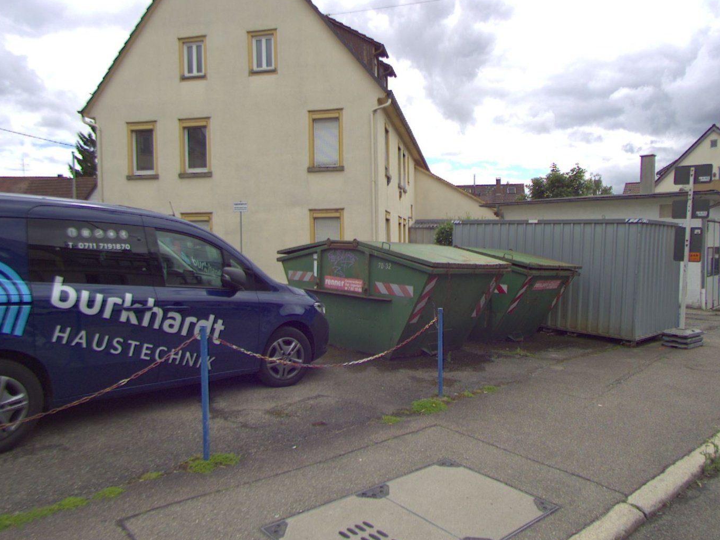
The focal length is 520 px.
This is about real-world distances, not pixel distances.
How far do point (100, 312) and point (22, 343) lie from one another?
554 mm

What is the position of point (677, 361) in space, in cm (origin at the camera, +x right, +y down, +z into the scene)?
(460, 127, 760)

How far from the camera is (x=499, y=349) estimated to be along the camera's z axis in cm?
802

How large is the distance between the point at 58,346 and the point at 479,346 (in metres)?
5.99

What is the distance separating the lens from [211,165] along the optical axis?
17666 mm

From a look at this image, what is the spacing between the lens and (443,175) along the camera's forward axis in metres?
28.3

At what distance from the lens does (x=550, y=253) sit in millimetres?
10161

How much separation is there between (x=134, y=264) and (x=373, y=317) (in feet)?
12.0

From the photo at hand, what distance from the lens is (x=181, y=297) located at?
4.60 meters

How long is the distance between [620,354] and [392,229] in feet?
40.1

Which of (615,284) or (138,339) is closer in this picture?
(138,339)

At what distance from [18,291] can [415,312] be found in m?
4.45

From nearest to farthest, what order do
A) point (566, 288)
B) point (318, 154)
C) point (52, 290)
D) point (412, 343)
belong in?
1. point (52, 290)
2. point (412, 343)
3. point (566, 288)
4. point (318, 154)

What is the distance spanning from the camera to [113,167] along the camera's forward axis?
18373 mm

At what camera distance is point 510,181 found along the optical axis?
242 feet

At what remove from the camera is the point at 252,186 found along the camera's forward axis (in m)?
17.4

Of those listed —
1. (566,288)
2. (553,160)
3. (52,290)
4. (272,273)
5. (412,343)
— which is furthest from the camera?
(553,160)

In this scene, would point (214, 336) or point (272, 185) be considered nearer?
point (214, 336)

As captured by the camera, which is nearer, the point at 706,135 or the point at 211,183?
the point at 211,183

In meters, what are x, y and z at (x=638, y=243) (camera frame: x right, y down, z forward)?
(5.17, -0.47, 9.72)

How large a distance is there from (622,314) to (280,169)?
11.5 m

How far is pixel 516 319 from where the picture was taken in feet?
28.9

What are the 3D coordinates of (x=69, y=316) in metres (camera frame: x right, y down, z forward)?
(-2.17, 0.34, 3.92)
